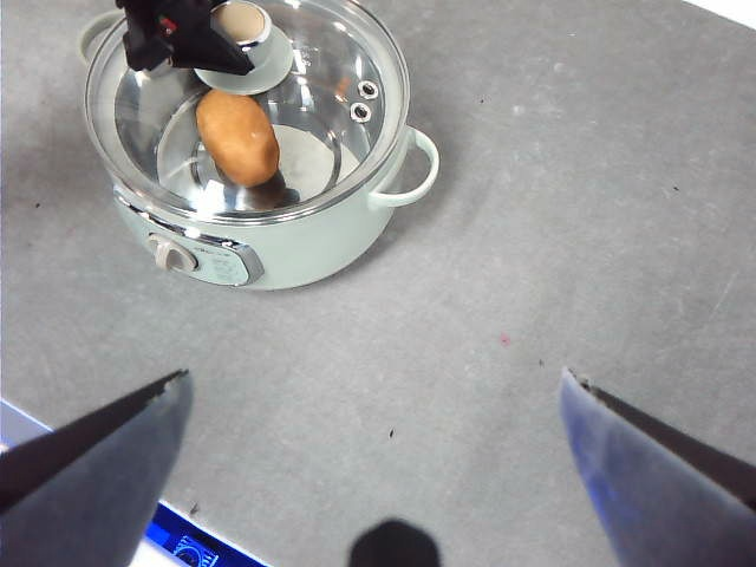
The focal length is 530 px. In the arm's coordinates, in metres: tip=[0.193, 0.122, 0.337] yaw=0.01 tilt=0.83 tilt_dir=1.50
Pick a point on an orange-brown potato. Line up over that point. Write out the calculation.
Orange-brown potato: at (236, 136)
Going straight down, the gripper lands at: (347, 492)
Offset right in the image ≈ -0.100 m
Offset up in the image ≈ 0.254 m
Image right, in the arm's axes = (cos(yaw), sin(yaw)) = (cos(0.01), sin(0.01)) = (1.000, 0.010)
Image up, in the arm's axes = (-sin(yaw), cos(yaw)) = (-0.010, 1.000)
Move = offset right × image right + offset up × image up = -0.100 × (1.000, 0.010) + 0.254 × (-0.010, 1.000) = (-0.103, 0.253) m
Target = tip + move = (0.193, 0.122) + (-0.103, 0.253) = (0.090, 0.375) m
Length of the move = √((-0.103)² + 0.253²) = 0.273 m
Lined up already (within 0.02 m)? 0.273 ≥ 0.02, so no
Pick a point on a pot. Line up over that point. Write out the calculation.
Pot: at (307, 242)
Going straight down, the gripper lands at: (347, 492)
Offset right in the image ≈ -0.039 m
Offset up in the image ≈ 0.167 m
Image right, in the arm's axes = (cos(yaw), sin(yaw)) = (cos(0.01), sin(0.01)) = (1.000, 0.010)
Image up, in the arm's axes = (-sin(yaw), cos(yaw)) = (-0.010, 1.000)
Move = offset right × image right + offset up × image up = -0.039 × (1.000, 0.010) + 0.167 × (-0.010, 1.000) = (-0.041, 0.167) m
Target = tip + move = (0.193, 0.122) + (-0.041, 0.167) = (0.152, 0.289) m
Length of the move = √((-0.041)² + 0.167²) = 0.172 m
Lined up already (within 0.02 m)? 0.172 ≥ 0.02, so no
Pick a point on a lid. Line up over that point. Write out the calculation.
Lid: at (343, 59)
Going straight down, the gripper lands at: (347, 492)
Offset right in the image ≈ -0.020 m
Offset up in the image ≈ 0.330 m
Image right, in the arm's axes = (cos(yaw), sin(yaw)) = (cos(0.01), sin(0.01)) = (1.000, 0.010)
Image up, in the arm's axes = (-sin(yaw), cos(yaw)) = (-0.010, 1.000)
Move = offset right × image right + offset up × image up = -0.020 × (1.000, 0.010) + 0.330 × (-0.010, 1.000) = (-0.023, 0.330) m
Target = tip + move = (0.193, 0.122) + (-0.023, 0.330) = (0.170, 0.452) m
Length of the move = √((-0.023)² + 0.330²) = 0.331 m
Lined up already (within 0.02 m)? 0.331 ≥ 0.02, so no
